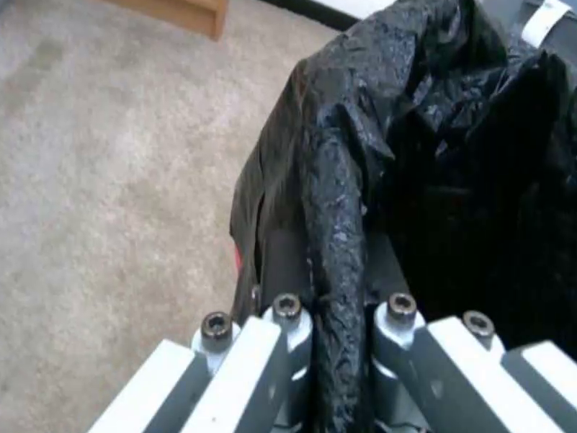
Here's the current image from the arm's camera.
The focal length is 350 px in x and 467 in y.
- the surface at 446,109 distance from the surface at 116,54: 28.5 in
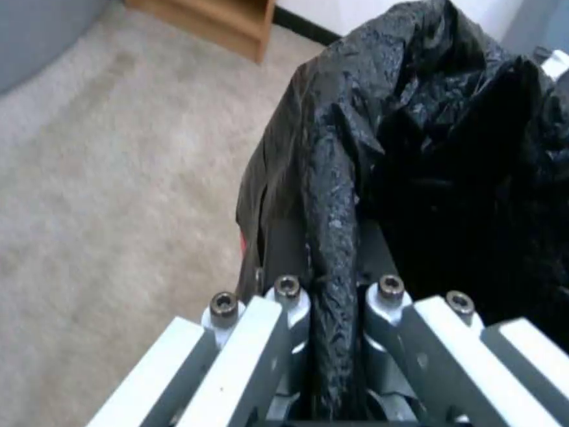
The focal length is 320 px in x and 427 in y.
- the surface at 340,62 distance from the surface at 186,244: 16.1 in
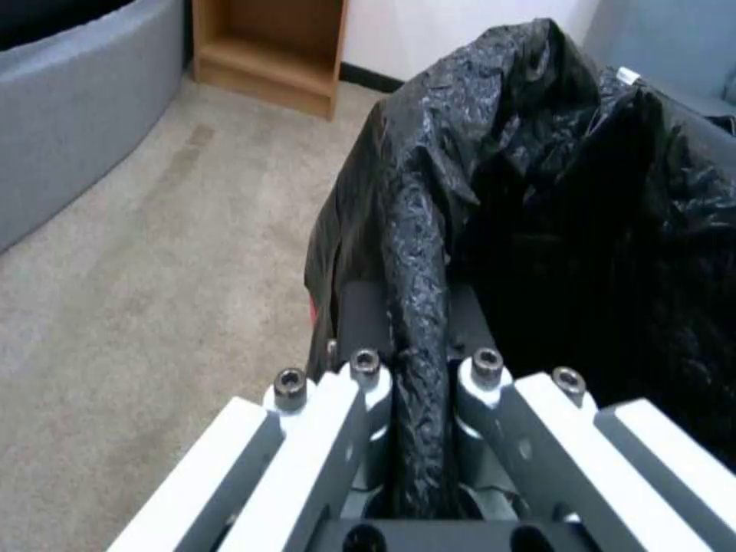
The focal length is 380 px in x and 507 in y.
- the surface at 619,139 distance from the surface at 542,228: 1.7 in
